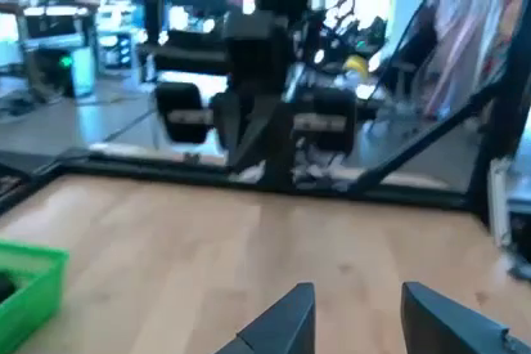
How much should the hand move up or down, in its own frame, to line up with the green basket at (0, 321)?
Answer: down 5.1 inches
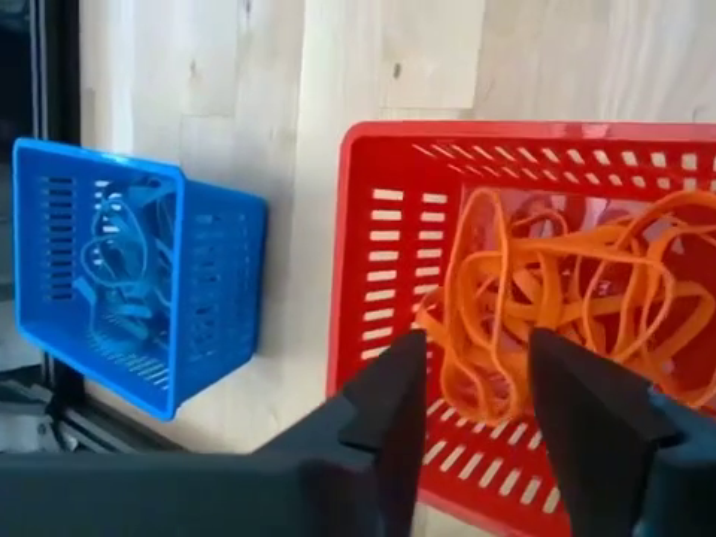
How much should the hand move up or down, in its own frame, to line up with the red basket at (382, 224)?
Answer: up 0.6 inches
